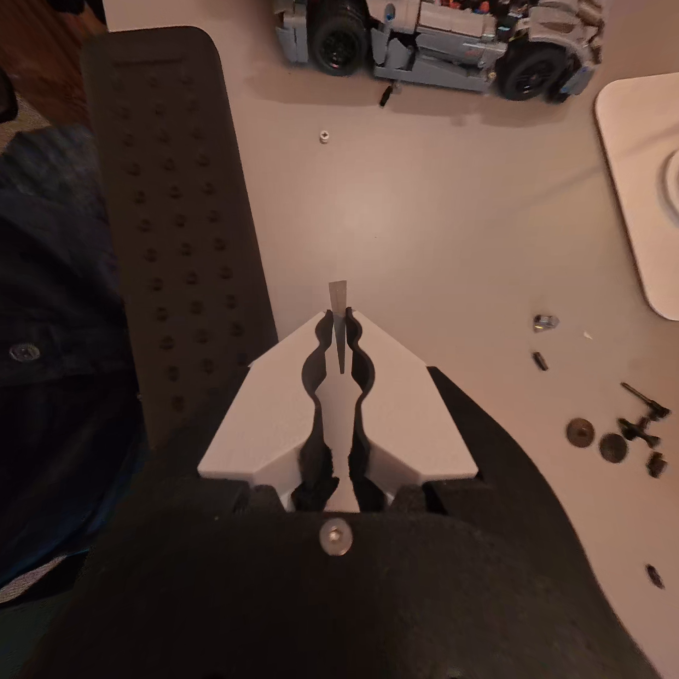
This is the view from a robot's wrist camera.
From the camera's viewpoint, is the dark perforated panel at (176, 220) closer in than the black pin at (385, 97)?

Yes

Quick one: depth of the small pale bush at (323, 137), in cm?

Approximately 23.9cm.

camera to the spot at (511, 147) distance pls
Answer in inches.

Estimated at 10.0in.

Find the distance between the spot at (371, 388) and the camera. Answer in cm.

Roughly 8.6cm from the viewpoint.

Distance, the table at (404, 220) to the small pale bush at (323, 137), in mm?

~97mm

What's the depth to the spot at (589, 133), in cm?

26.1cm or so.

